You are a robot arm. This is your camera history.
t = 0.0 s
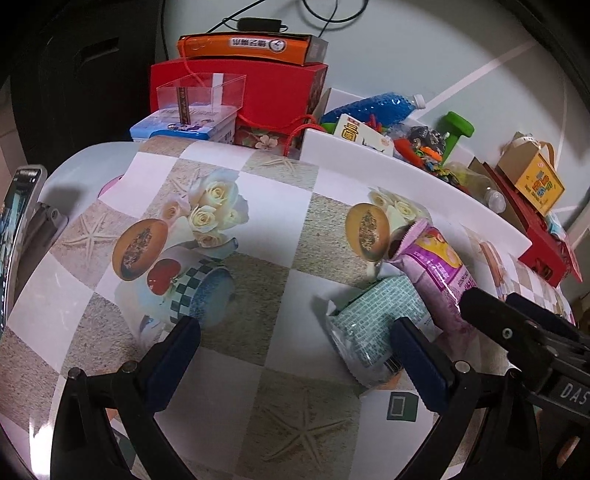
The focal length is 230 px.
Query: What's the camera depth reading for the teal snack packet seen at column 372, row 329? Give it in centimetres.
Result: I'd estimate 11.0 cm.
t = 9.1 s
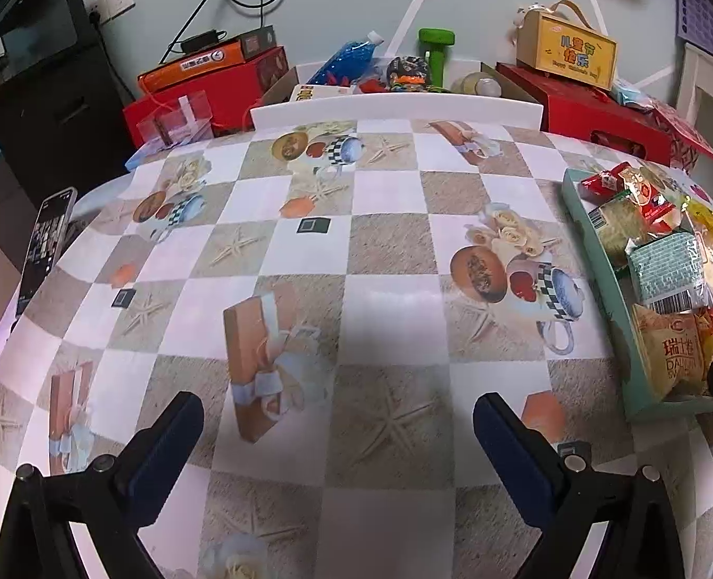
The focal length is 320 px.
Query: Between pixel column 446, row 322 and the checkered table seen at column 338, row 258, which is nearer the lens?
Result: Pixel column 446, row 322, it seems.
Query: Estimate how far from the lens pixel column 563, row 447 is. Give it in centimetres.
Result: It's 13.0 cm away.
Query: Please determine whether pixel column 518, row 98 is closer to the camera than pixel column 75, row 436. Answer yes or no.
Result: no
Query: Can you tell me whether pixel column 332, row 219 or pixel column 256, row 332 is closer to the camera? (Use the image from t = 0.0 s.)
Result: Pixel column 256, row 332.
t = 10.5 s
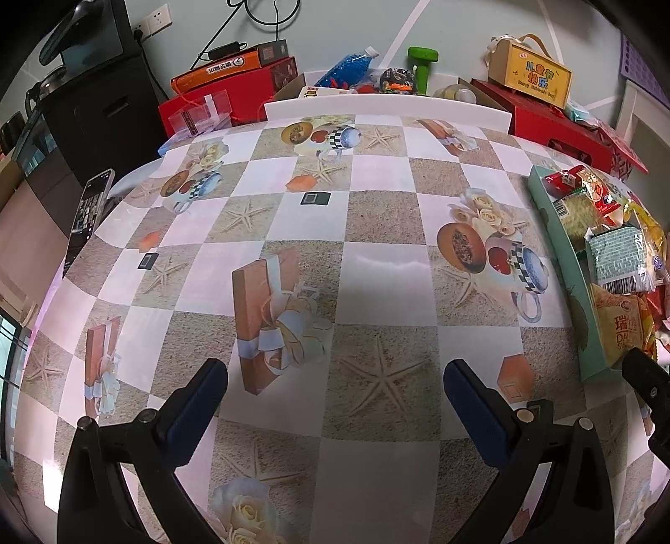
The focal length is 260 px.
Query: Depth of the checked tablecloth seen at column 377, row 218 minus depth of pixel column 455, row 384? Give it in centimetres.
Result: Around 10.4 cm deeper.
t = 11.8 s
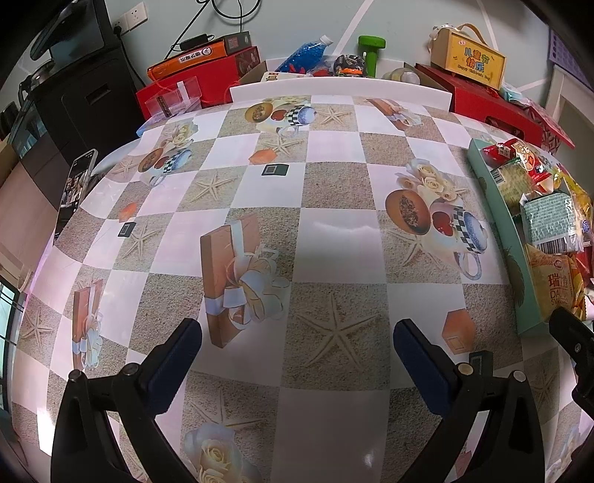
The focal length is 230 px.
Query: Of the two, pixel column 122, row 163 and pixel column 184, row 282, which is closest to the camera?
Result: Looks like pixel column 184, row 282.
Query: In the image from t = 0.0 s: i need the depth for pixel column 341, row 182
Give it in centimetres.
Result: I'd say 19.2 cm.
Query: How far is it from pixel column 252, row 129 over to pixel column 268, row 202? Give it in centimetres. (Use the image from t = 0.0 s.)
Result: Roughly 24.2 cm.
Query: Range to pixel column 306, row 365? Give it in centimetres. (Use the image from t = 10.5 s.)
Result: Maybe 14.1 cm.
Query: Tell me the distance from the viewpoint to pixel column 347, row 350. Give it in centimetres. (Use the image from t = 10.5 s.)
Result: Estimated at 14.4 cm.
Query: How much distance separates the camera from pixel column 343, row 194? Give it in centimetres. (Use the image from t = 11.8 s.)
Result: About 18.8 cm from the camera.
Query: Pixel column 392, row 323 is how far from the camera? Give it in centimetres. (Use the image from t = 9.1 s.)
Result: Around 18.8 cm.
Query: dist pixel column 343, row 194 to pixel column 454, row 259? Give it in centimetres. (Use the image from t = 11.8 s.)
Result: About 10.7 cm, straight-line.
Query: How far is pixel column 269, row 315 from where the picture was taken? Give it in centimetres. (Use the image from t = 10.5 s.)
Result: That's 16.1 cm.
